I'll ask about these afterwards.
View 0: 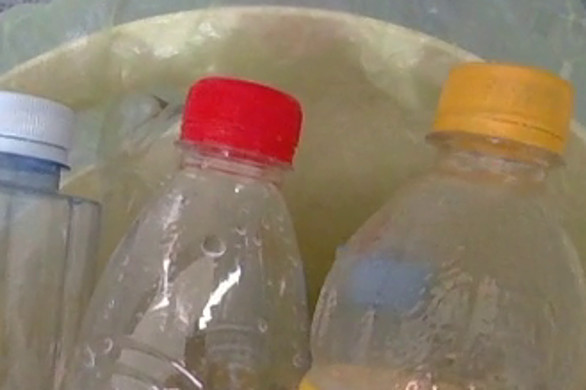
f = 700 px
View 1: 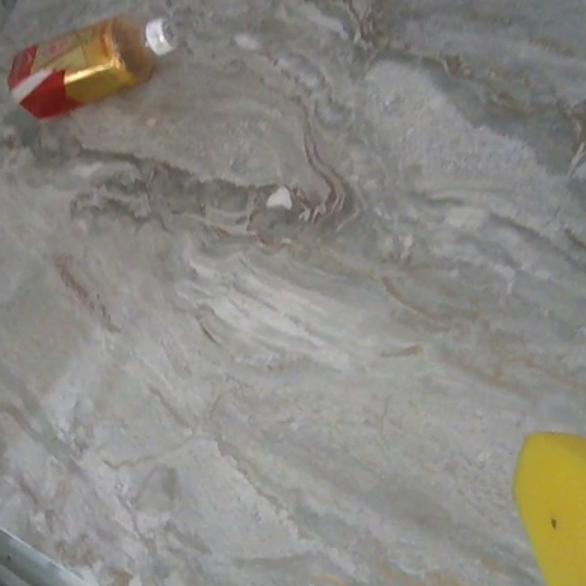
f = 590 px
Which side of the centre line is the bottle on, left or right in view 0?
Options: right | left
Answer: right
